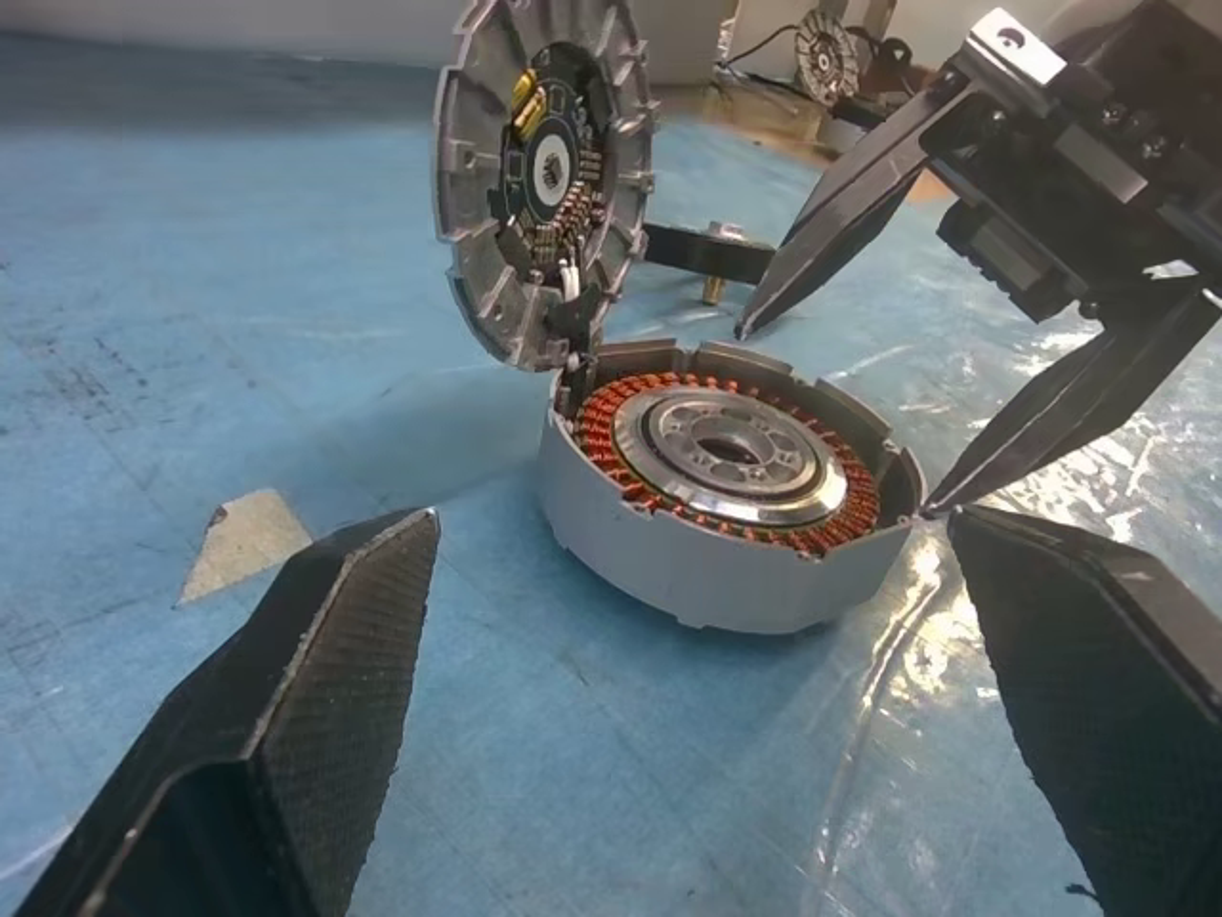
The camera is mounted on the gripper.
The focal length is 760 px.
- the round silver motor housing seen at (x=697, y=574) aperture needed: 8.4 centimeters
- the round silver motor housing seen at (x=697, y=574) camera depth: 15.1 centimeters
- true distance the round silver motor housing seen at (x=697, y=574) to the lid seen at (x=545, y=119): 10.0 centimeters
